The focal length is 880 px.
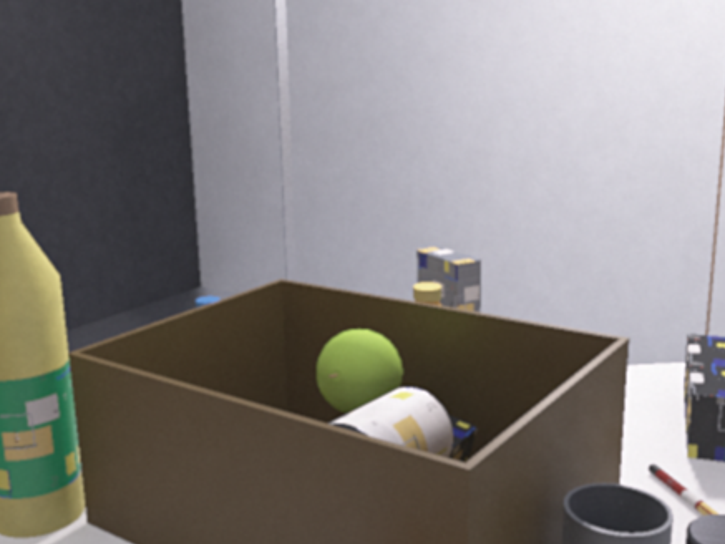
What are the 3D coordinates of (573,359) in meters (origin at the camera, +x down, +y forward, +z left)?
(0.081, 0.819, -0.193)

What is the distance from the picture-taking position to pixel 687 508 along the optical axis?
0.836 meters

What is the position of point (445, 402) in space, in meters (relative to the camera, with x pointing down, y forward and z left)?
(0.135, 0.910, -0.085)

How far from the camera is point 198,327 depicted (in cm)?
89.8

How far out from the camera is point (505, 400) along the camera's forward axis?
2.852 feet

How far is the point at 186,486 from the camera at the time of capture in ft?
2.349

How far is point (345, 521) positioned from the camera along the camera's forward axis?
0.621 m

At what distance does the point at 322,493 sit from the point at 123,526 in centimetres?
25.1

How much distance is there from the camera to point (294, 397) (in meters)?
1.031

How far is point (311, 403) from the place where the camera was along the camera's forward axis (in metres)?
1.018

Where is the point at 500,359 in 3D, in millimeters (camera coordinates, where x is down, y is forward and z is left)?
(85, 862, -133)

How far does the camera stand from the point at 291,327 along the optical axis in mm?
1010

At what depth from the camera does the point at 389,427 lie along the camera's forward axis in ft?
2.220
